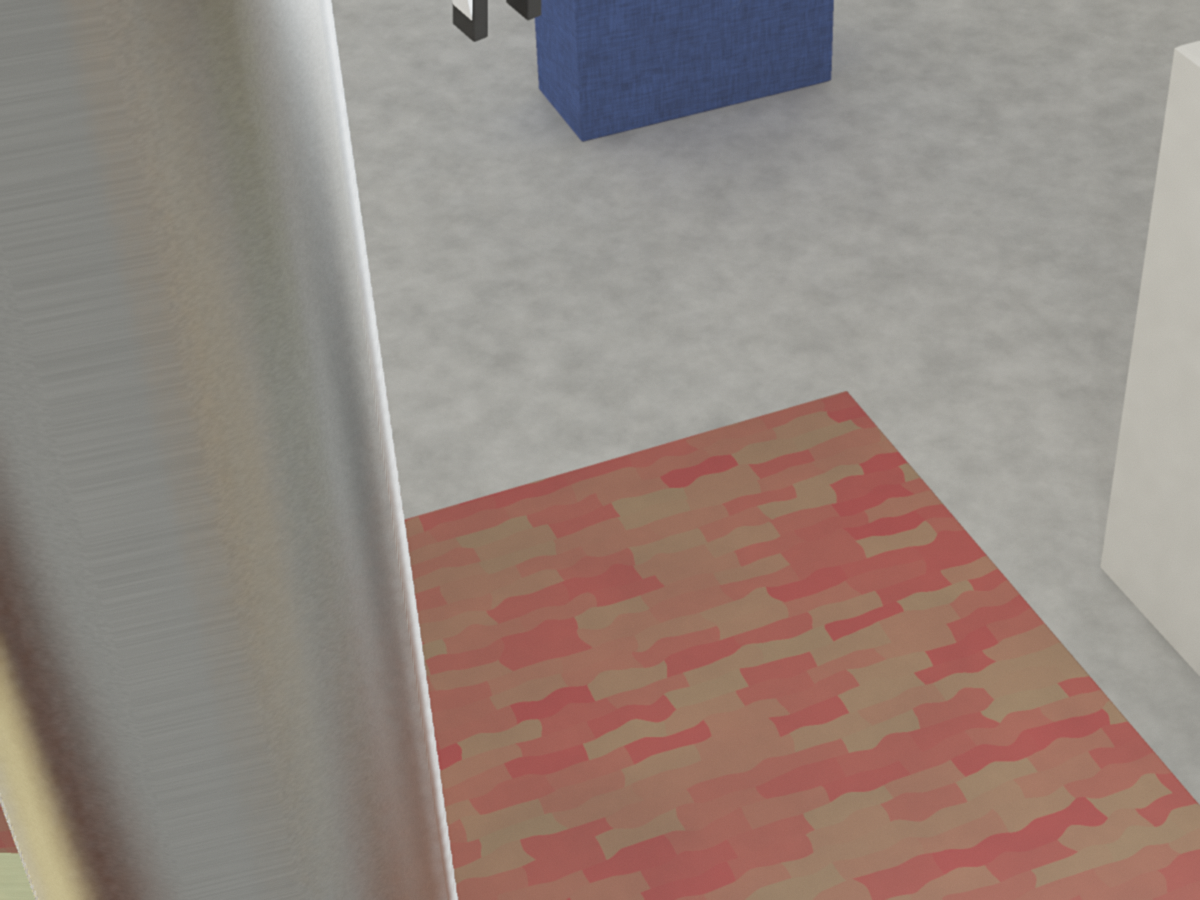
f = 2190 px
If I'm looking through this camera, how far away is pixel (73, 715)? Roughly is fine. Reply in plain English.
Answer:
The distance between the camera and pixel (73, 715) comes out to 347 mm.
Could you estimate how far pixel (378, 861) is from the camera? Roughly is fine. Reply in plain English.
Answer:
Pixel (378, 861) lies at roughly 396 mm from the camera.
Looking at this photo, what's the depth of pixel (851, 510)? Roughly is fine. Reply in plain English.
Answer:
Measured from the camera, pixel (851, 510) is 1222 mm away.
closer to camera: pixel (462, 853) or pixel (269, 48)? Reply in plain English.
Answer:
In the depth comparison of pixel (462, 853) and pixel (269, 48), the closer one is pixel (269, 48).
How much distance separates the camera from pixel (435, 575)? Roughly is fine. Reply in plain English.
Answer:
Judging by eye, pixel (435, 575) is 1193 mm from the camera.
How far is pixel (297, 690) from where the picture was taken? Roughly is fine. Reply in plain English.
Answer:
The camera sees pixel (297, 690) at a depth of 355 mm.
